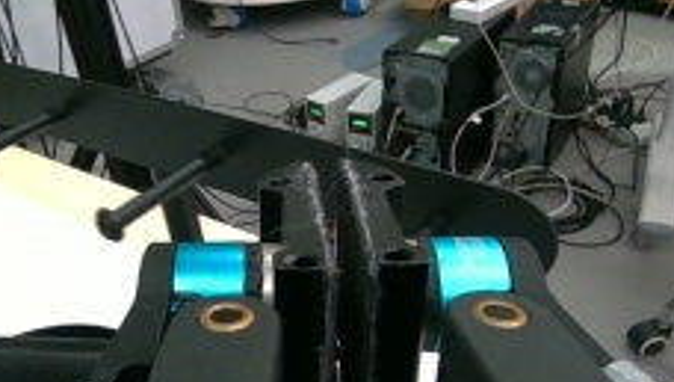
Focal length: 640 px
Could you figure out which of the spot at (436, 87) and the spot at (240, 273) is farther away?

the spot at (436, 87)

Identify whichever of the spot at (521, 211) and the spot at (199, 37) lies farther from the camera.

the spot at (199, 37)

Which is more close to camera, the spot at (545, 205) or the spot at (137, 226)?

the spot at (137, 226)

i need the depth for the spot at (385, 108)

159cm

